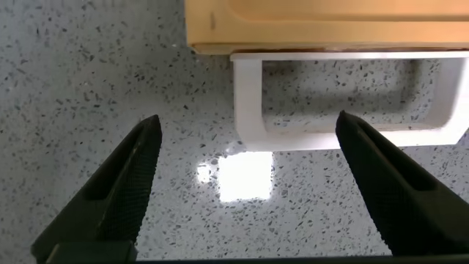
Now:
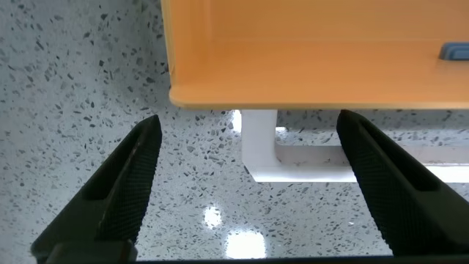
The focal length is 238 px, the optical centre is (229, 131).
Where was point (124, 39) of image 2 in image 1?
[164, 205]
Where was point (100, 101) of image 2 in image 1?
[142, 241]
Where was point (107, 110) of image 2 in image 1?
[146, 246]
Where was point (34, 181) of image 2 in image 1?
out of view
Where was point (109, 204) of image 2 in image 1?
on the gripper
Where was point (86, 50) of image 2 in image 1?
hidden
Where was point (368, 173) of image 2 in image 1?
on the gripper
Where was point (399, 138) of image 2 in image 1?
[343, 249]
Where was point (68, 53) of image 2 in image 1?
hidden
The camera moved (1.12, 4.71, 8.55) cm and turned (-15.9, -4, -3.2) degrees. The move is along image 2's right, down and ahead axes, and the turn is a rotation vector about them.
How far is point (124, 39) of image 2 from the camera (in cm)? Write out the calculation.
In image 1: (164, 205)
Lens distortion: small
Without the rotation = (164, 205) rotated by (15.9, 4, 3.2) degrees = (182, 133)
Shift in y = 133 - 39 = 94 px
Pixels from centre = 133 - 131 = 2 px
Depth = (focal length * move down - pixels from centre * move ahead) / shift = (238 * 4.71 - 2 * 8.55) / 94 = (1120.98 - 17.1) / 94 = 1103.88 / 94 = 11.7 cm
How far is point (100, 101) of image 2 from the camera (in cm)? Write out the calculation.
In image 1: (142, 241)
Lens distortion: small
Without the rotation = (142, 241) rotated by (15.9, 4, 3.2) degrees = (163, 163)
Shift in x = 163 - 100 = 63 px
Pixels from centre = 163 - 229 = -66 px
Depth = (focal length * move right - pixels from centre * move ahead) / shift = (238 * 1.12 - (-66) * 8.55) / 63 = (266.56 - (-564.3)) / 63 = 830.86 / 63 = 13.2 cm
